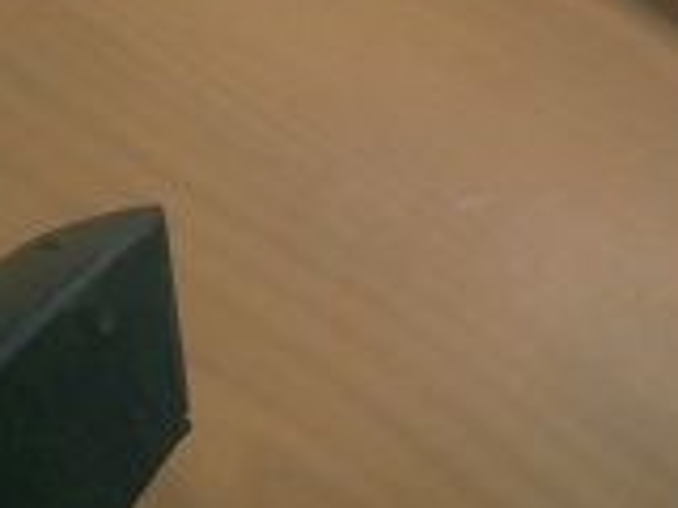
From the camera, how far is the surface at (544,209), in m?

The distance between the lens and the surface at (544,209) is 0.173 m.

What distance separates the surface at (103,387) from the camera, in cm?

From the viewpoint of this photo, the surface at (103,387) is 8.3 cm away.

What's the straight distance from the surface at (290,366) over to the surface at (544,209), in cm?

The estimated distance from the surface at (544,209) to the surface at (290,366) is 5.5 cm.

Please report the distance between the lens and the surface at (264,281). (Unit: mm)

Relative to the camera, the surface at (264,281) sits at a depth of 178 mm.

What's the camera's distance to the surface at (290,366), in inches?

The surface at (290,366) has a depth from the camera of 6.8 in.

